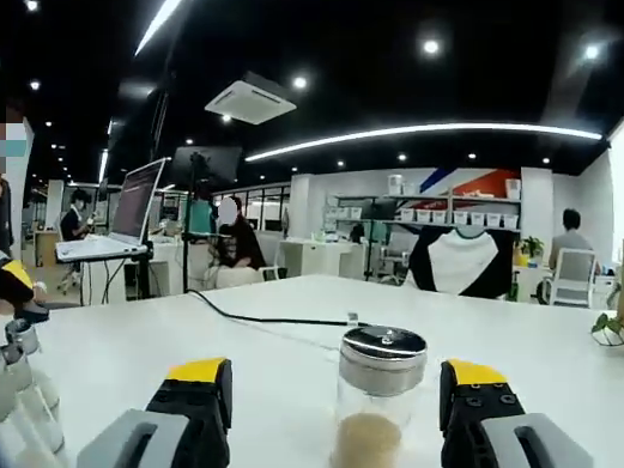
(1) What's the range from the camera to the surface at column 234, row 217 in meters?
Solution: 2.13
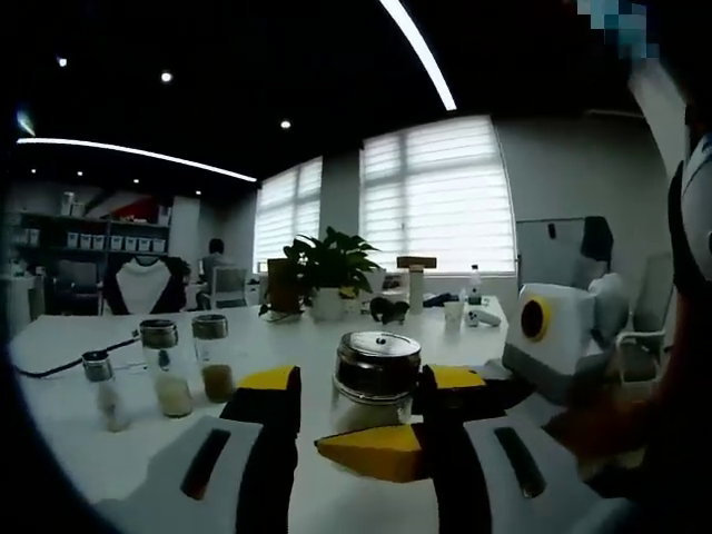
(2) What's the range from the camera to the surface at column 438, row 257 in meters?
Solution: 2.26
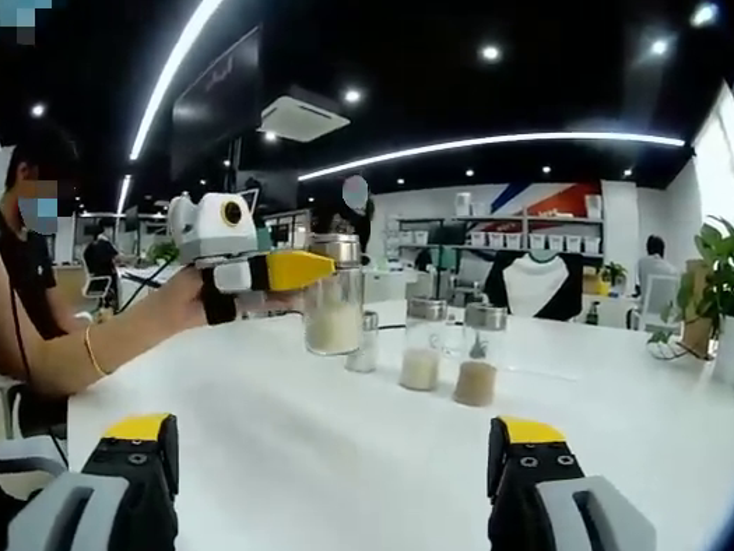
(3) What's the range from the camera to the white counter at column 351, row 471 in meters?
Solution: 0.20
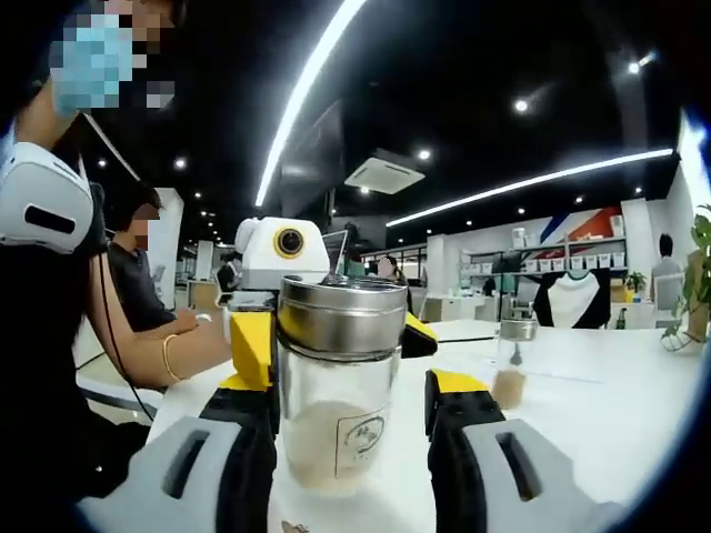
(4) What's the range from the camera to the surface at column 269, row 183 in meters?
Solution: 3.87
